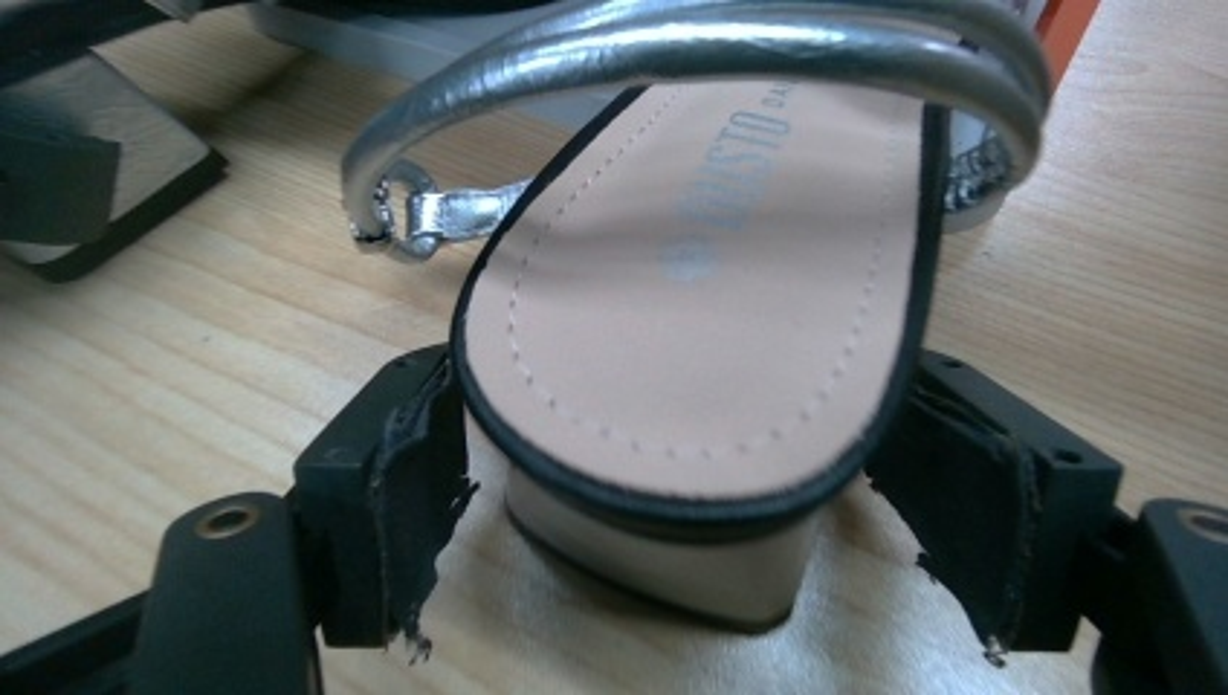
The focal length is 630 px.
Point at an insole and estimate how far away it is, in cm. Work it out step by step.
Location: (687, 305)
Opposite edges: (490, 258), (904, 309)
Size in pixels = √((904 - 490)² + (309 - 258)²) = 417 px
Actual size ≈ 4.7 cm
Distance = focal length · actual size / size in pixels = 630 · 4.7 / 417 = 7.1 cm
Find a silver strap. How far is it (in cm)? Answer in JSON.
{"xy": [612, 44], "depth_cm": 5.5}
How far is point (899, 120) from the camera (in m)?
0.088
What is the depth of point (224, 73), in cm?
19.2
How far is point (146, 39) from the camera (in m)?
0.205
